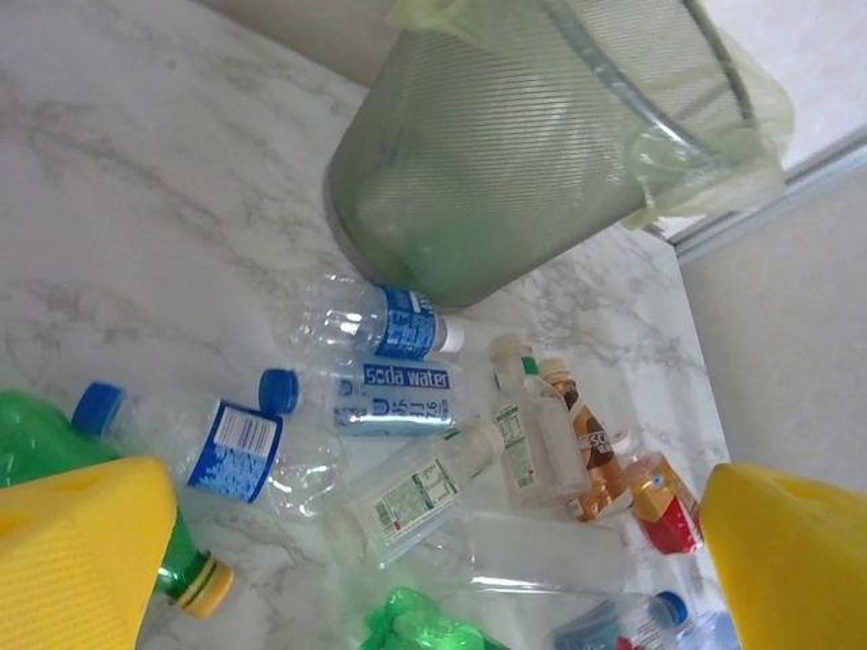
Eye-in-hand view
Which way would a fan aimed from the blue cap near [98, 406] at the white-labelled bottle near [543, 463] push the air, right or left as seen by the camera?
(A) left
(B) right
B
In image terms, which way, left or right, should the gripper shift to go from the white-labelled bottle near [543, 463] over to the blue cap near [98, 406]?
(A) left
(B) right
A
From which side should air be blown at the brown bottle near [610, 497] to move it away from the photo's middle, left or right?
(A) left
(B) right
A
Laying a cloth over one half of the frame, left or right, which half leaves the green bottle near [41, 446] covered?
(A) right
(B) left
B
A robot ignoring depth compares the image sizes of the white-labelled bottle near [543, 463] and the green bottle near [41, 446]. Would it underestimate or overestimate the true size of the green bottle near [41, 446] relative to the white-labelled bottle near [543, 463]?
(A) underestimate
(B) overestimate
B
